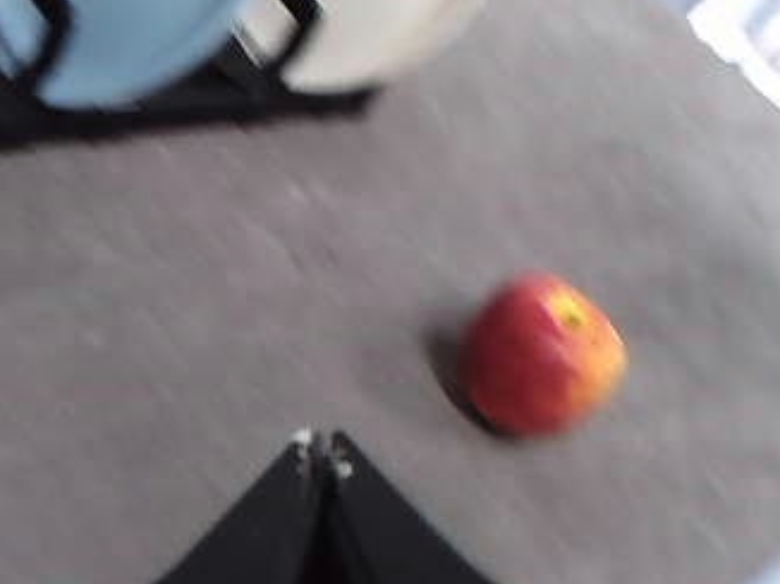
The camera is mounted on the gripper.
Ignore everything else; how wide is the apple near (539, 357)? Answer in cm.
The real width of the apple near (539, 357) is roughly 7.4 cm.
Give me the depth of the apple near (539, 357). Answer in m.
The apple near (539, 357) appears at a camera distance of 0.488 m.
